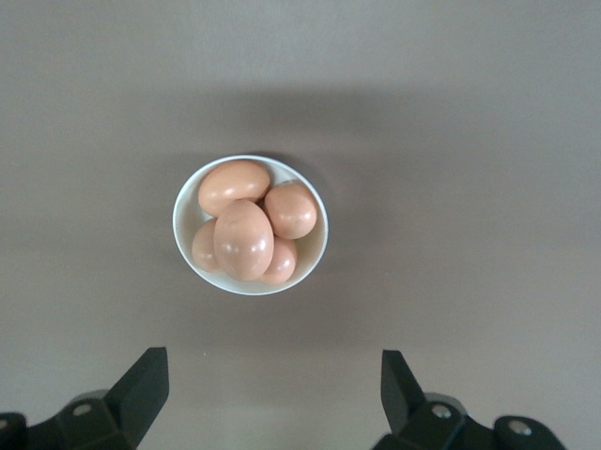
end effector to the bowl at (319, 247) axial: 132 millimetres
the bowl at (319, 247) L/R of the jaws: right
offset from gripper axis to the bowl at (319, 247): 26 millimetres to the right / 28 millimetres up
